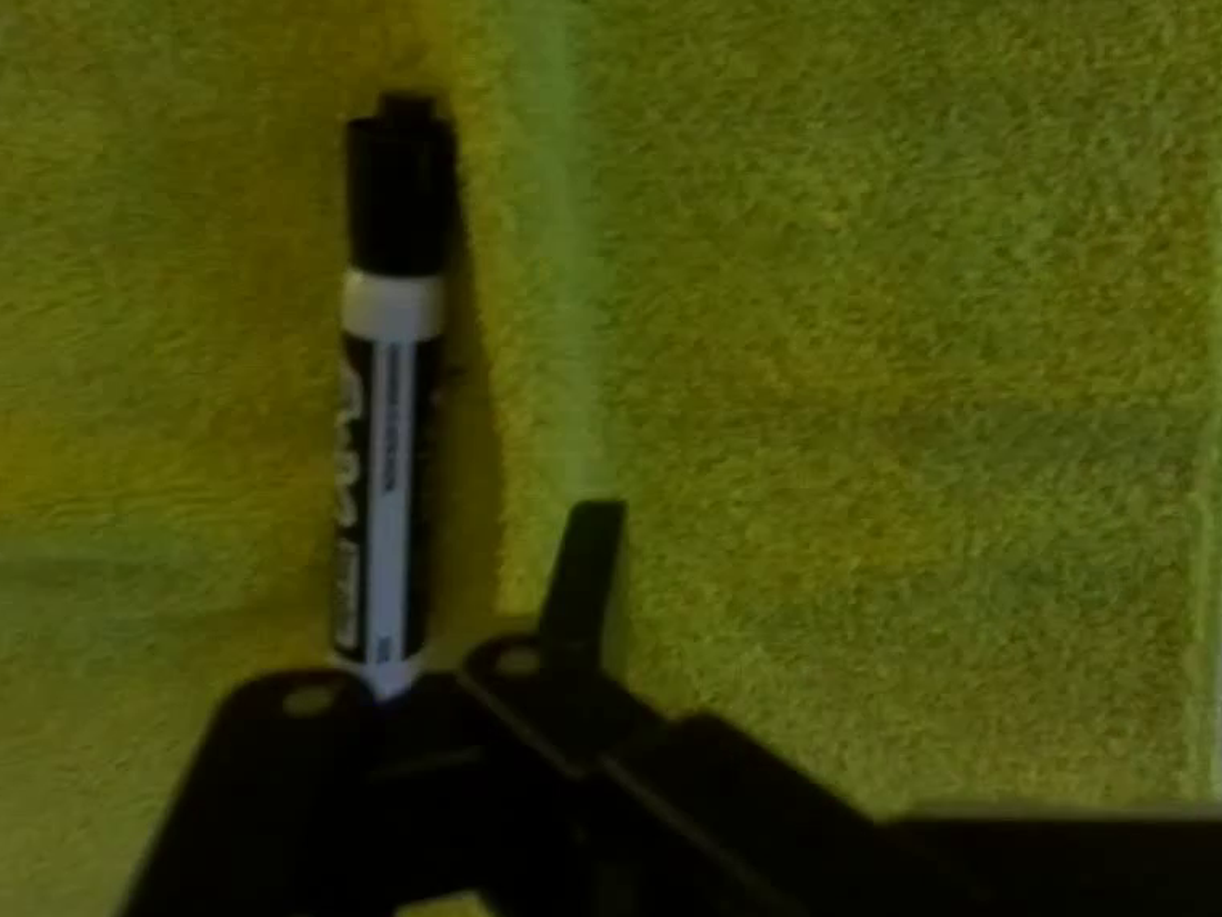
Okay, and how long is the black cap at x=402, y=142? 1.2in
Edge to edge, how wide is the black cap at x=402, y=142? 0.7in
